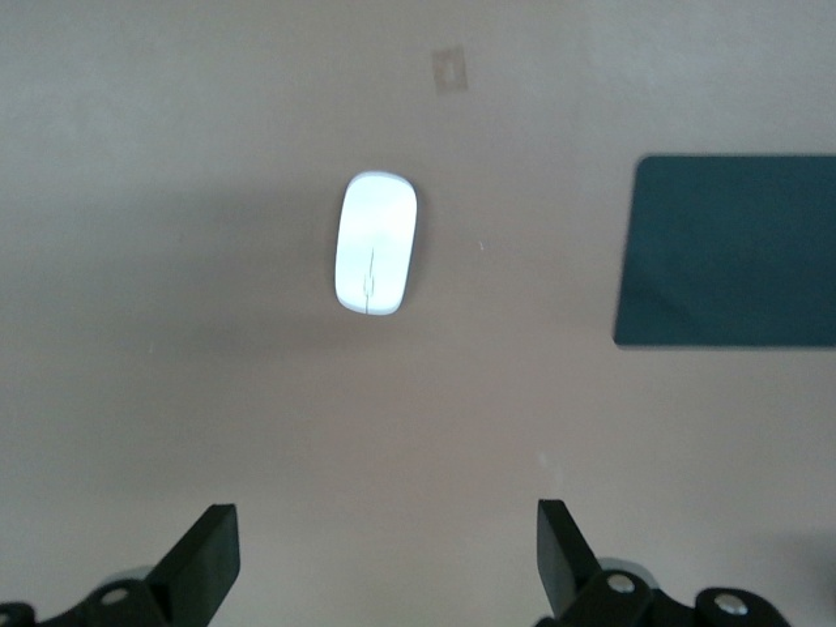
> What horizontal-and-vertical displacement aligns the gripper with the mouse at (x=379, y=214)? Round it.
Left 0.02 meters / up 0.12 meters.
> Tell me whether the jaws would still fall short of the mouse at (x=379, y=214) once pushed 0.45 meters along their axis.
No.
